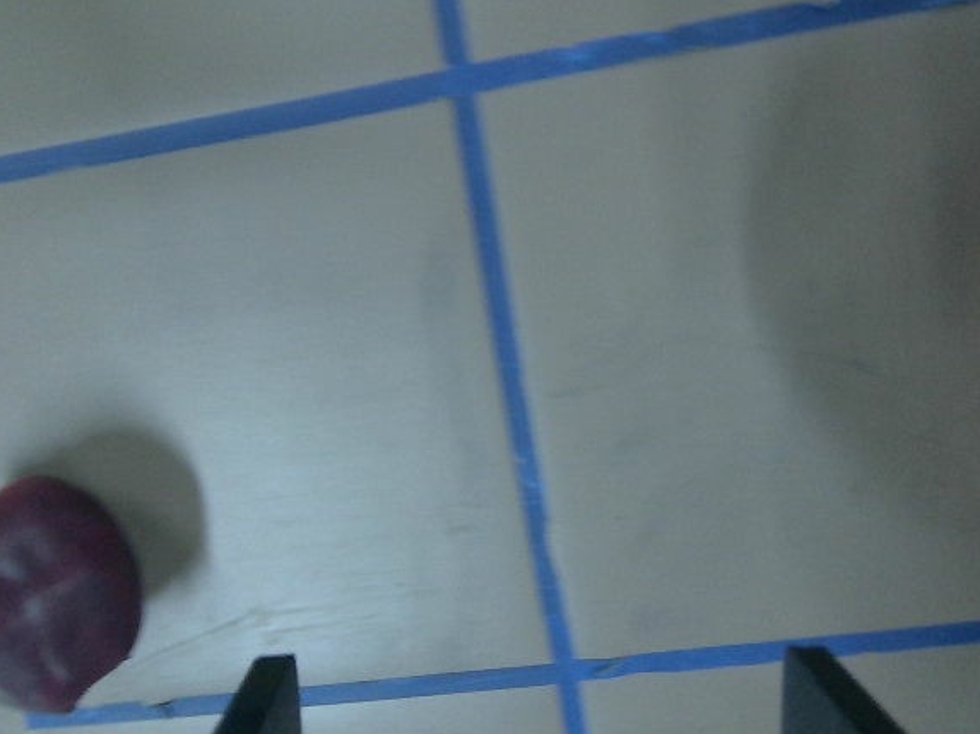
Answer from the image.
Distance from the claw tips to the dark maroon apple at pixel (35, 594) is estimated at 23 cm.
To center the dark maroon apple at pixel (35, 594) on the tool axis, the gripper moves 18 cm left and 4 cm down.
